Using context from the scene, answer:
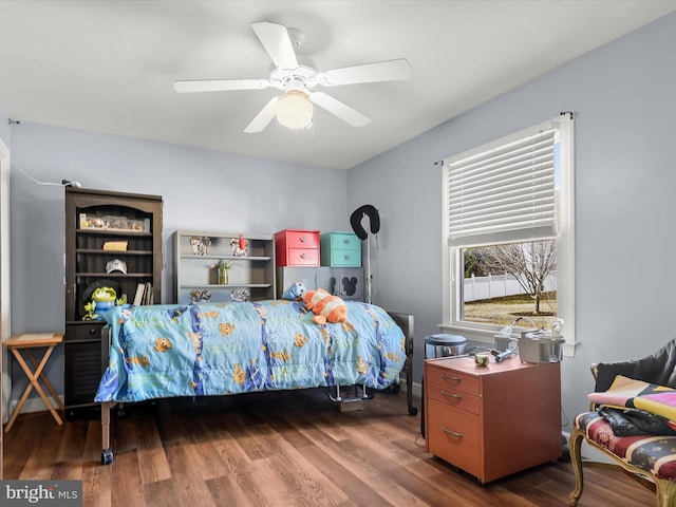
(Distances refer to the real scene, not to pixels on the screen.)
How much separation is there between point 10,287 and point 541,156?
435cm

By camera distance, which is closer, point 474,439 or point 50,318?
point 474,439

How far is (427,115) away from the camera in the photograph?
3615 millimetres

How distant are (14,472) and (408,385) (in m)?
2.70

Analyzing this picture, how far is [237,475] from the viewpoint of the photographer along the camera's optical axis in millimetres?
2400

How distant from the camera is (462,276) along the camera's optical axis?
12.2 feet

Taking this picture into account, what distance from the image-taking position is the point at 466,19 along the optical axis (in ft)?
7.47

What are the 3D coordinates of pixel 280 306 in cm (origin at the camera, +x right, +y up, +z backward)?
(-44, -41, -324)

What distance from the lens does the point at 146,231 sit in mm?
3900

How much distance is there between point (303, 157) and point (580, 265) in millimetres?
3126

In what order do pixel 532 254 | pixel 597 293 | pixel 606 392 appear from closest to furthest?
pixel 606 392
pixel 597 293
pixel 532 254

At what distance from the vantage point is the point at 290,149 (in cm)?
452

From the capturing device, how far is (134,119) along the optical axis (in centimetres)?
365

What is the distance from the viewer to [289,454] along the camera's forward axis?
106 inches

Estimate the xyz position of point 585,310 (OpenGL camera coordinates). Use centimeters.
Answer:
(154, -35, -262)

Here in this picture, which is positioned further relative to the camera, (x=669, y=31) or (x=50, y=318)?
(x=50, y=318)

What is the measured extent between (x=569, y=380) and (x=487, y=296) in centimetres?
103

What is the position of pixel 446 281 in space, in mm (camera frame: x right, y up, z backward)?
(955, -247, -3705)

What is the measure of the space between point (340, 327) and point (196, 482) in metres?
1.40

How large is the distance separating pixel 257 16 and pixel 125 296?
9.20 ft

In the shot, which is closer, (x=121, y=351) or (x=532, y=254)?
(x=121, y=351)

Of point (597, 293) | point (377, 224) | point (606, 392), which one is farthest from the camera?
point (377, 224)

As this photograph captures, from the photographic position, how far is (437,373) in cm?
255
